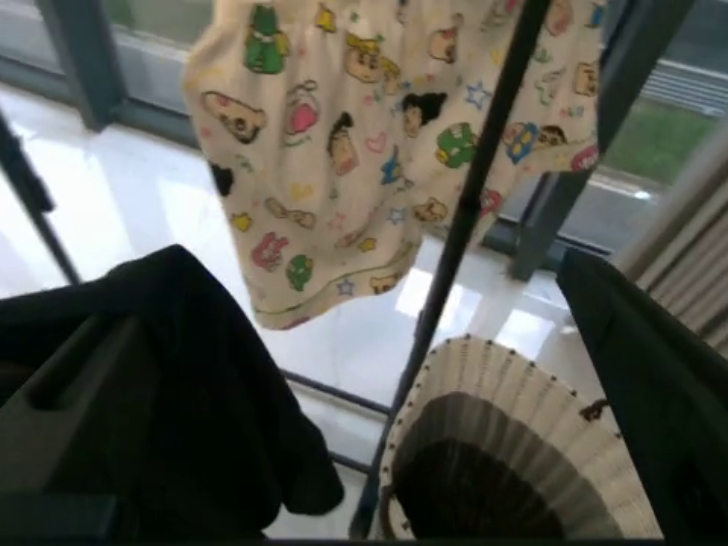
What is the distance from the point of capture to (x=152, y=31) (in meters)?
1.446

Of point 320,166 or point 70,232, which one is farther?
point 70,232

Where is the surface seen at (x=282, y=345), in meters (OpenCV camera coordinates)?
(-0.206, 0.181, 1.229)

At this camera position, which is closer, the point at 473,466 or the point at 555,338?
the point at 473,466

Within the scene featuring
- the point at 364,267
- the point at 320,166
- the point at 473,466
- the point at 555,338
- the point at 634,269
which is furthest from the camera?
the point at 555,338

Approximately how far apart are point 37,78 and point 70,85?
33.5 cm

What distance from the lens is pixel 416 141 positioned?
1.703ft

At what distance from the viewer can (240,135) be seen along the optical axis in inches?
15.62

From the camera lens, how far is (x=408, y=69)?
437mm

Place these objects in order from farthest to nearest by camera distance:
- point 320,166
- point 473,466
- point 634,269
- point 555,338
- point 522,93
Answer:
point 555,338
point 634,269
point 473,466
point 522,93
point 320,166

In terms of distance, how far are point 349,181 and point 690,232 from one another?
0.830m

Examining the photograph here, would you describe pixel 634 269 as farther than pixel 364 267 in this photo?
Yes

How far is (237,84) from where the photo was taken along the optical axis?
36.5cm

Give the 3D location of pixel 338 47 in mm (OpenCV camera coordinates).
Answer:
(-20, -177, 384)

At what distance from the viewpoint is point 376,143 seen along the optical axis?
0.469 m

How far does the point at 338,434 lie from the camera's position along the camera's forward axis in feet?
3.631

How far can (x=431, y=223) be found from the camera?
2.024ft

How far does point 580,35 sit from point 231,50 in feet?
1.187

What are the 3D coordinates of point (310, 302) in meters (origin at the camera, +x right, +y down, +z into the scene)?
(-0.069, 0.037, 0.619)

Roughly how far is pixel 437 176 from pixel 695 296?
0.823 meters

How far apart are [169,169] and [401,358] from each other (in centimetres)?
96.9

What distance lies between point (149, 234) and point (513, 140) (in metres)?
1.145

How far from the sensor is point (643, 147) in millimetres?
1151
